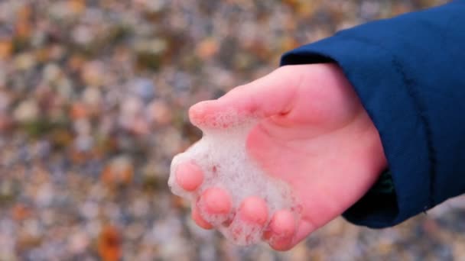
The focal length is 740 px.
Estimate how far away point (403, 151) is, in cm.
42.0
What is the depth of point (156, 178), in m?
0.65
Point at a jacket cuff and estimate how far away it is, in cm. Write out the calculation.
Pixel: (386, 118)
Endpoints: (342, 33), (412, 214)
Apparent size = sqrt((412 - 342)**2 + (214 - 33)**2) = 194 px
Actual size ~ 11.2 cm
Distance from the camera = focal length * actual size / apparent size = 740 * 11.2 / 194 = 42.7 cm
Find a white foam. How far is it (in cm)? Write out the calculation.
Pixel: (232, 175)
Endpoints: (205, 127), (260, 240)
Apparent size = sqrt((260 - 205)**2 + (240 - 127)**2) = 126 px
Actual size ~ 7.4 cm
Distance from the camera = focal length * actual size / apparent size = 740 * 7.4 / 126 = 43.5 cm
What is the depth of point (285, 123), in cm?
44.0
